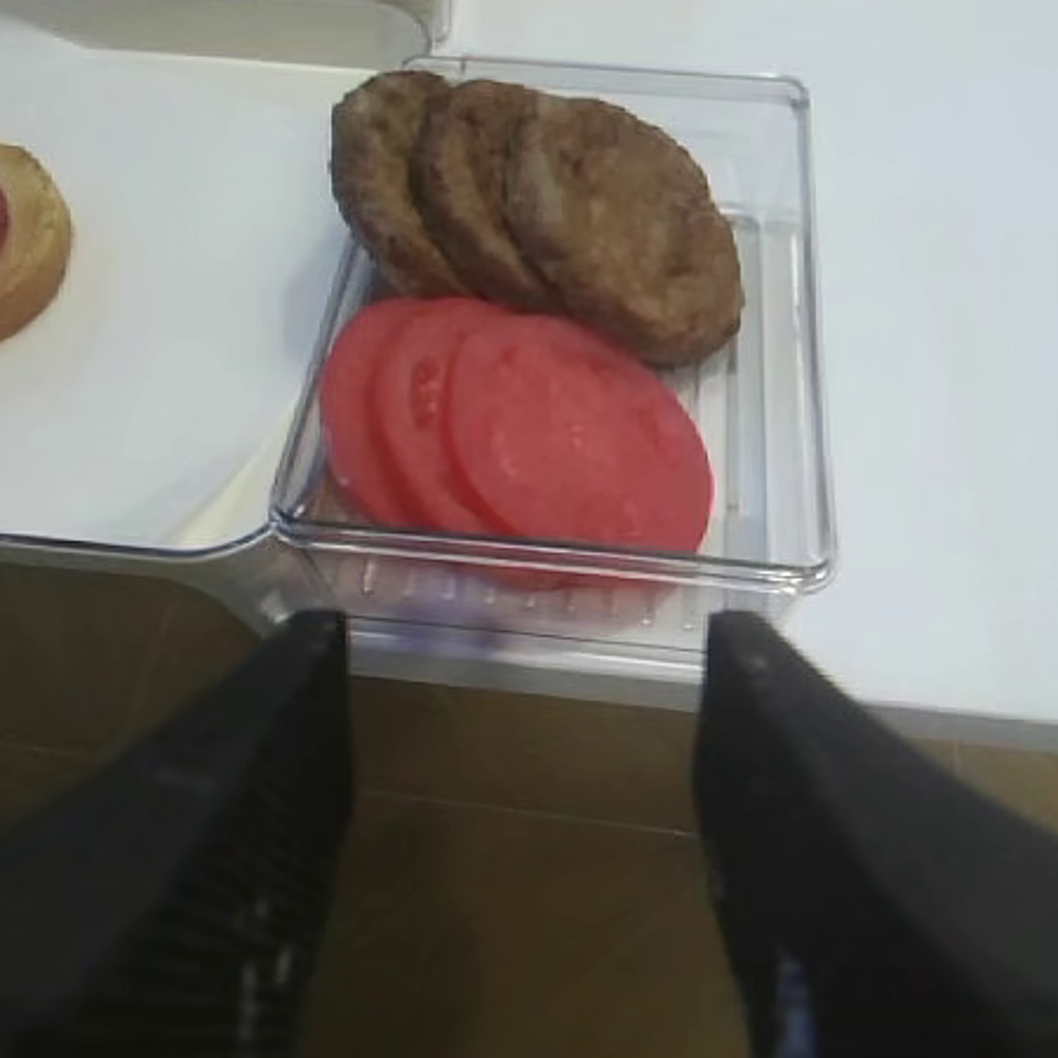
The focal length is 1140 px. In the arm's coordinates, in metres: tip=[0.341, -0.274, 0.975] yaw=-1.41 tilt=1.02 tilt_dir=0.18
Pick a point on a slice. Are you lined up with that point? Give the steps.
Slice: pixel (574, 445)
Where the gripper would land if it went straight down: (543, 1014)
Gap right in the image ≈ 0.010 m
Gap up in the image ≈ 0.132 m
Image right, in the arm's axes = (cos(yaw), sin(yaw)) = (cos(-1.41), sin(-1.41)) = (0.160, -0.987)
Image up, in the arm's axes = (-sin(yaw), cos(yaw)) = (0.987, 0.160)
Move = gap right · image right + gap up · image up = 0.010 · (0.160, -0.987) + 0.132 · (0.987, 0.160) = (0.132, 0.011) m
New position = tip + move = (0.341, -0.274) + (0.132, 0.011) = (0.473, -0.263) m
Distance to move = √(0.132² + 0.011²) = 0.132 m
Lined up (within 0.02 m)? 0.132 ≥ 0.02, so no
